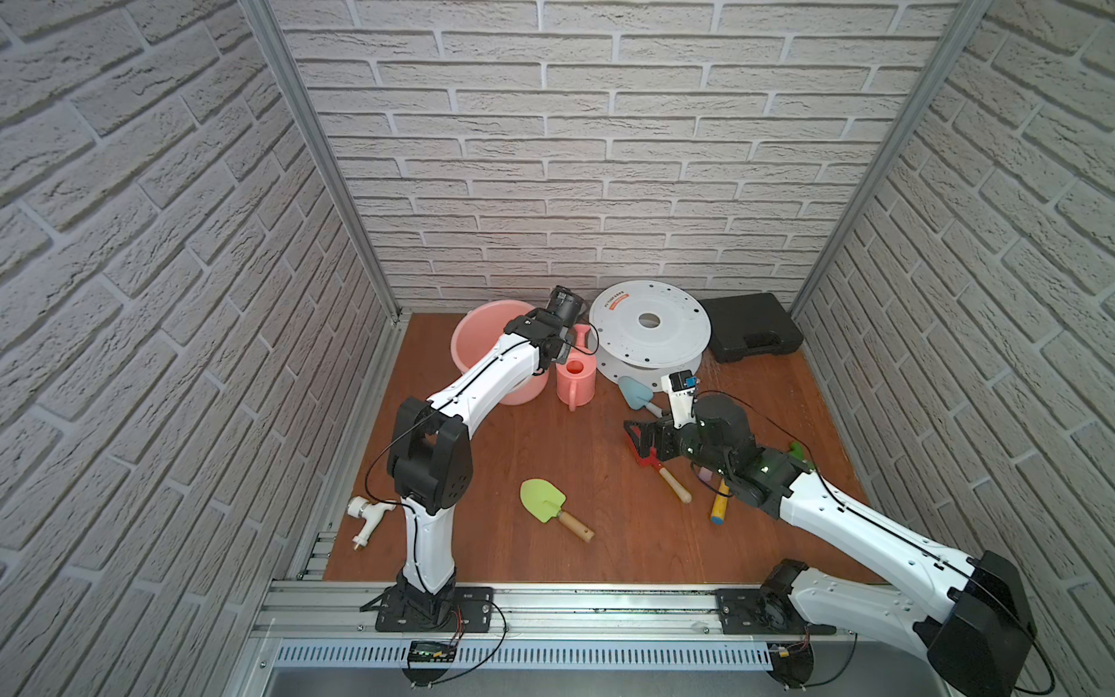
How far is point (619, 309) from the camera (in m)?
1.098
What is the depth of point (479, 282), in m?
1.180
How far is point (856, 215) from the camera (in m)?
0.983
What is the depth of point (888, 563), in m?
0.457
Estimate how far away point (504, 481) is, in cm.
90.8
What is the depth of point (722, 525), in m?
0.851
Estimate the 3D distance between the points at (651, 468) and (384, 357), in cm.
77.4
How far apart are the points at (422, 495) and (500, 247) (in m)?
0.733
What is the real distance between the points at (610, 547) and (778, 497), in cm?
40.5
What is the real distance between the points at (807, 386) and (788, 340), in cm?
12.7
